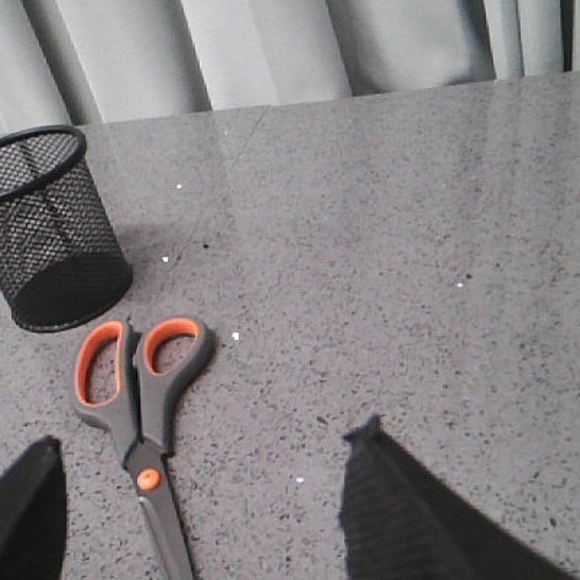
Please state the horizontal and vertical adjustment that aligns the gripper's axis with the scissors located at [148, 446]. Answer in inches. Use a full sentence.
To center the scissors located at [148, 446] on the tool axis, the gripper moves 1.0 in left and 4.4 in down.
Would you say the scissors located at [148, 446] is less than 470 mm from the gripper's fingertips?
Yes
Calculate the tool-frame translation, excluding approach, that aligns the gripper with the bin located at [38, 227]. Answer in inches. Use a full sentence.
The alignment correction needed for the bin located at [38, 227] in the end effector's frame is 3.7 in left and 1.4 in down.
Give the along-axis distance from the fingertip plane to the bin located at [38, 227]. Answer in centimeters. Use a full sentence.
The along-axis distance from the fingertips to the bin located at [38, 227] works out to 29.1 cm.
